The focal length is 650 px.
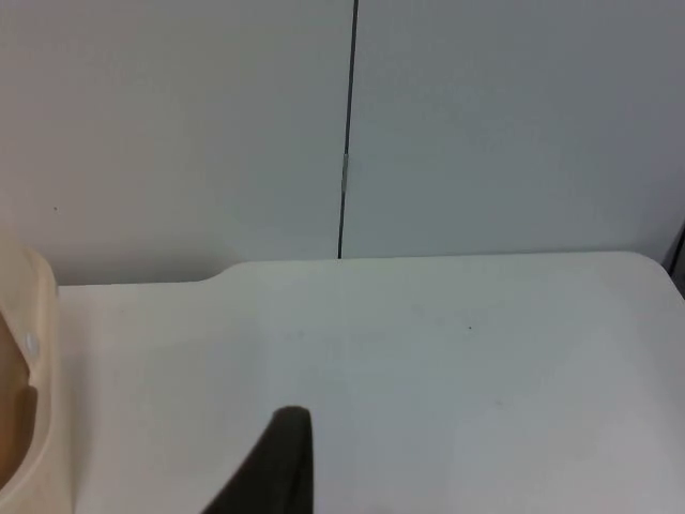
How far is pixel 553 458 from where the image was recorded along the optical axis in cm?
56.4

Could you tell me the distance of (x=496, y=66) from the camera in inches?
22.25

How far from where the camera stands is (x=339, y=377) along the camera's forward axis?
614mm

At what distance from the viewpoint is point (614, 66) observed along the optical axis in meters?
0.579

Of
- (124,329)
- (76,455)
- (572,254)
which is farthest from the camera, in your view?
(572,254)

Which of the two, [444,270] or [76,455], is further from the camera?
[444,270]

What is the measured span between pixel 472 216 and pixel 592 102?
0.164 meters

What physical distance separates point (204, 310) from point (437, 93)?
0.311 m

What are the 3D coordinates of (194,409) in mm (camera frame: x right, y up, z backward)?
(-130, -119, -580)

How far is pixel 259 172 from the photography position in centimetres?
62.7

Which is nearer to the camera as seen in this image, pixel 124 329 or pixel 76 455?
pixel 76 455

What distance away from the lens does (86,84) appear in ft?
1.770

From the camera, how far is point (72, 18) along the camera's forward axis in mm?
499

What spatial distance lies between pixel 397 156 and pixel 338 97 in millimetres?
89

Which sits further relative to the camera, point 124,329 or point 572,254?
point 572,254

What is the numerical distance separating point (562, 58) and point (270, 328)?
366mm

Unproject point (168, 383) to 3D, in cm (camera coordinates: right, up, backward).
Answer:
(-15.8, -9.9, -59.8)

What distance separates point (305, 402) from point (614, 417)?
28.2 centimetres

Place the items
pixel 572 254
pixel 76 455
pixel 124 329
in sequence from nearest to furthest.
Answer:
1. pixel 76 455
2. pixel 124 329
3. pixel 572 254

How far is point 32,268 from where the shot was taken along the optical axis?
49.0 cm

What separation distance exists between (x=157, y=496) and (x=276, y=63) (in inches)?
14.27

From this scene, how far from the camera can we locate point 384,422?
580mm

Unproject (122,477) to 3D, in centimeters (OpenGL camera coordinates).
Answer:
(-17.6, -16.3, -53.0)
